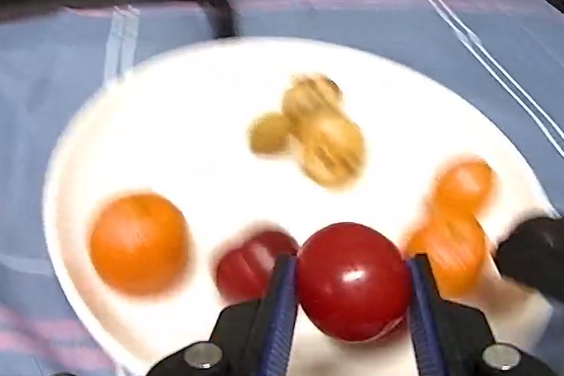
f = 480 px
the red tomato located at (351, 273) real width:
2.8 cm
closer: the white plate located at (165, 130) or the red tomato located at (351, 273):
the red tomato
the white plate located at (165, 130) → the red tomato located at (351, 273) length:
19.3 cm
